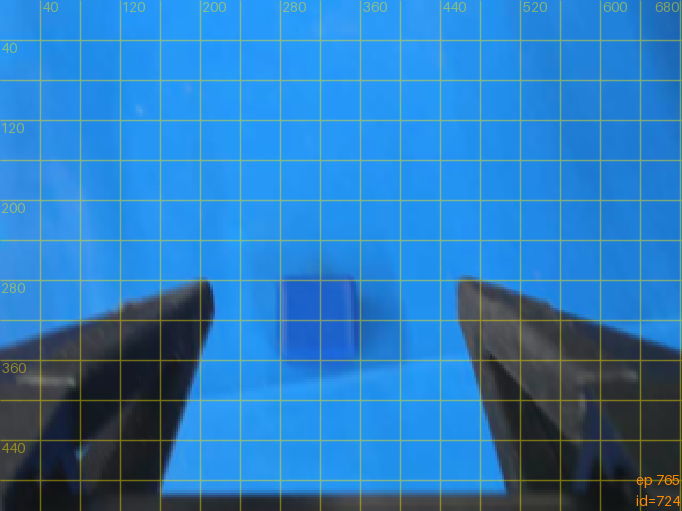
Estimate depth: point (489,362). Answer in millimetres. 132 mm.
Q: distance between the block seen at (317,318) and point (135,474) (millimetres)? 248 mm.
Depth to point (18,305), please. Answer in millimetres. 387 mm.
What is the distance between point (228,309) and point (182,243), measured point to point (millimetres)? 48 mm.
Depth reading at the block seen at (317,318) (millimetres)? 364 mm.
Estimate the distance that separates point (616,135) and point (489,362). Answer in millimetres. 360 mm.
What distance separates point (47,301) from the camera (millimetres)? 389 mm.
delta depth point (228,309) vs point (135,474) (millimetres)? 282 mm.
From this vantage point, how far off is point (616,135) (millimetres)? 443 mm.
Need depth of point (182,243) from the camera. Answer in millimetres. 408 mm.
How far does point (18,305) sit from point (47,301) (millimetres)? 16 mm.
